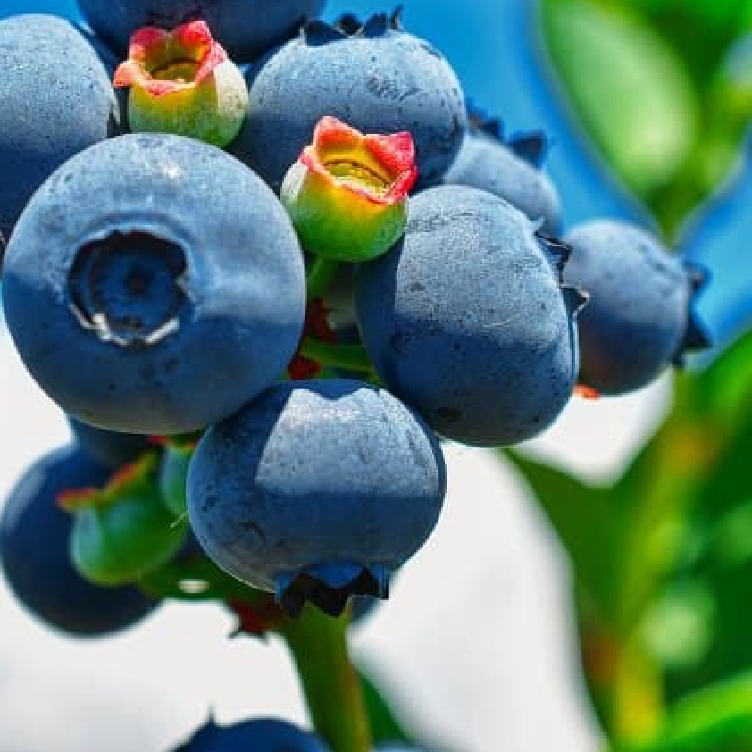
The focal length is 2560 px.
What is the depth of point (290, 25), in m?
0.156
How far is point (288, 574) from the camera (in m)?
0.141
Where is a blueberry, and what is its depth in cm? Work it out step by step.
Position in the image: (152, 284)
Edge pixels: (2, 281), (302, 288)
Size in the image = sqrt((302 - 2)^2 + (288 - 281)^2) = 300 px
Actual size ≈ 1.6 cm
Distance = focal length * actual size / size in the image = 2560 * 1.6 / 300 = 13.7 cm
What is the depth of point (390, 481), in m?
0.139
